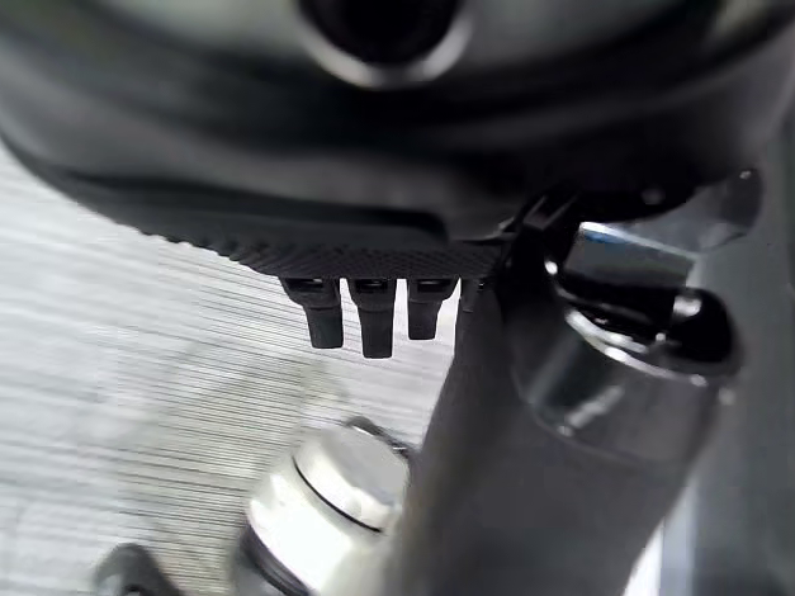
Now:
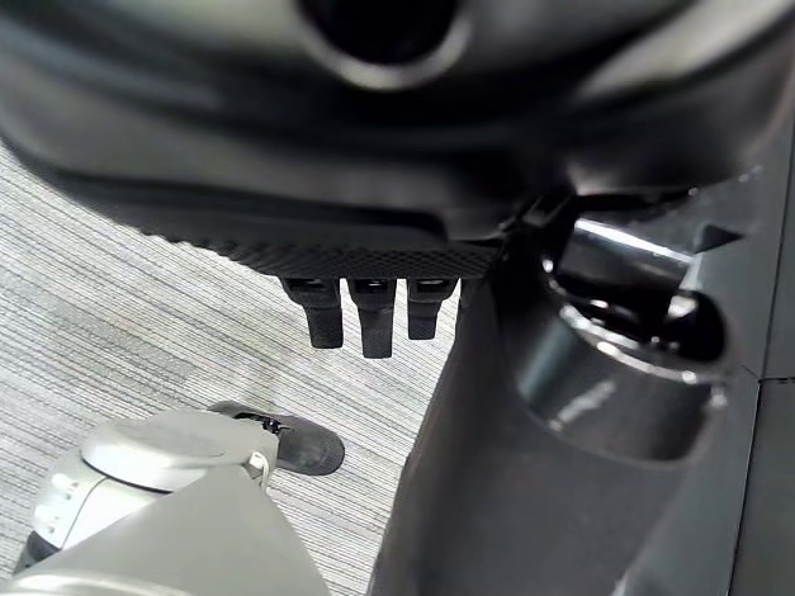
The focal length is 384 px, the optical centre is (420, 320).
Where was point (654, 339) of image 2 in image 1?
on the gripper
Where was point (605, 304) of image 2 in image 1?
moved
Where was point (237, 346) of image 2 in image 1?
hidden
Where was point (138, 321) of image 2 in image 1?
hidden
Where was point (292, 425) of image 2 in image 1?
hidden
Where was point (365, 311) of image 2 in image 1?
on the gripper
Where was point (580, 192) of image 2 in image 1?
on the gripper
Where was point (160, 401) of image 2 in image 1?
hidden
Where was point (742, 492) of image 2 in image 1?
out of view
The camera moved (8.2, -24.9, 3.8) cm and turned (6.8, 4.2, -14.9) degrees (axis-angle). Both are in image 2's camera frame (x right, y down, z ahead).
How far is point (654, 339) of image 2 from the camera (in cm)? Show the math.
Match in image 1: it moves with the camera, so can't triangulate
Depth ≈ 6.5 cm
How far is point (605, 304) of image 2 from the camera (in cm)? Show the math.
Match in image 1: it moved, so can't triangulate
Depth ≈ 7.0 cm
